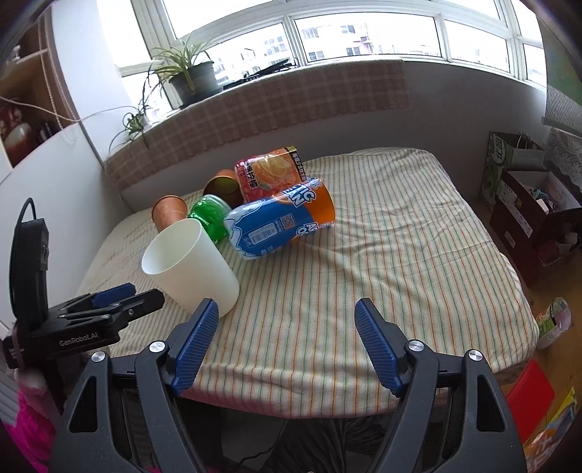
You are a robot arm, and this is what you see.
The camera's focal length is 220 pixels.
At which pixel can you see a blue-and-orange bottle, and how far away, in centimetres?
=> (280, 222), 25 centimeters
